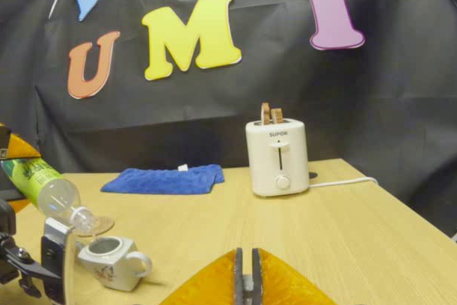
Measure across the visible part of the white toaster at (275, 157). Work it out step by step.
Physical size ≈ 12.0 cm
Edges: (249, 160), (307, 154)
Apparent size = √((307 − 249)² + (160 − 154)²) = 58 px
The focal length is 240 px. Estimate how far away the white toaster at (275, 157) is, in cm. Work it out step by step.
Distance from the camera = focal length × physical size ÷ apparent size = 240 × 12.0 ÷ 58 = 49.7 cm
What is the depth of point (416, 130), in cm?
56.2
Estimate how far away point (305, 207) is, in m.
0.418
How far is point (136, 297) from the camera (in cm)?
19.0
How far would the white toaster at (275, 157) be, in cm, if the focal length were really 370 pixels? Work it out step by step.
Distance from the camera = focal length × physical size ÷ apparent size = 370 × 12.0 ÷ 58 = 76.6 cm
